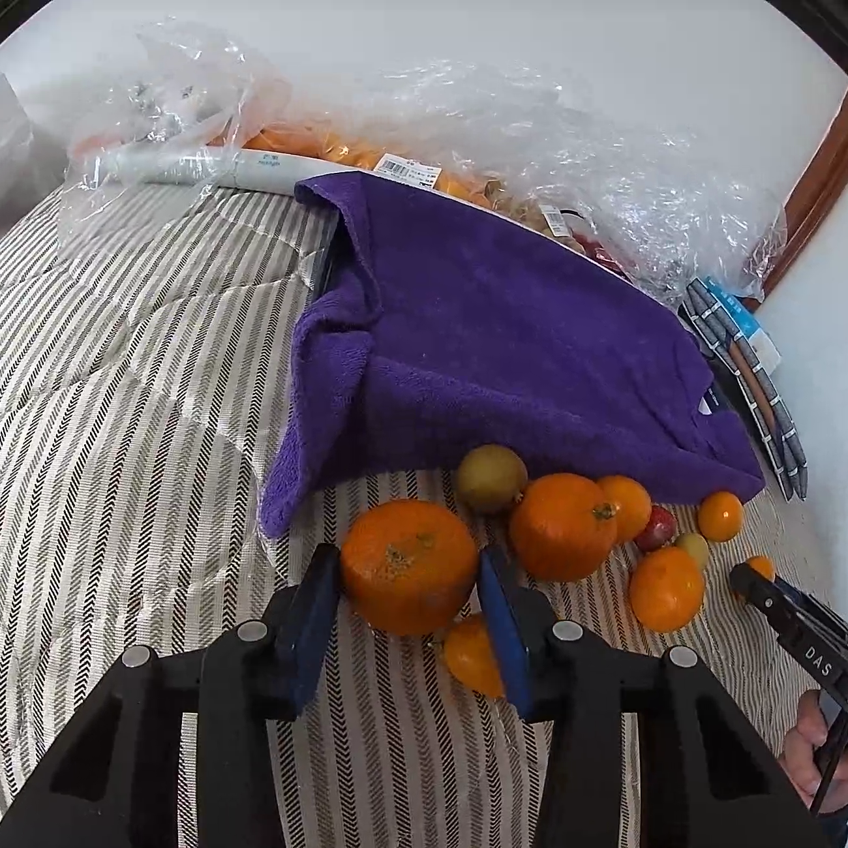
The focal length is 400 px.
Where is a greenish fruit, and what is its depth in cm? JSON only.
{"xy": [491, 477], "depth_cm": 14.2}
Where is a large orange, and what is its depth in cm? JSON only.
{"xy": [408, 564], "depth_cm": 10.5}
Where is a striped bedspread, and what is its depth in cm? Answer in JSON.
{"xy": [89, 456], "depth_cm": 11.0}
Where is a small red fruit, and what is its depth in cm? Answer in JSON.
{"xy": [655, 527], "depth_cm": 16.7}
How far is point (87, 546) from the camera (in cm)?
9.6
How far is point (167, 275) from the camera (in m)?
0.171
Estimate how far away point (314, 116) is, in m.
0.285
